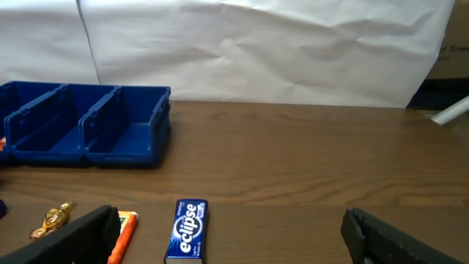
Q: How far off are the gripper fingertips from the gold candy (centimeters)?
A: About 27.5 centimetres straight-line.
Q: Looking down the gripper's axis, how far ahead of the tips is the blue pack @ (186, 248) (centimeters)?
A: Approximately 8.1 centimetres.
Q: in the cam frame, jaws up or down toward the blue pack @ (186, 248)
A: It's down.
Q: Sideways adjustment for the blue pack @ (186, 248) (centimeters)?
A: My estimate is 4.8 centimetres left.
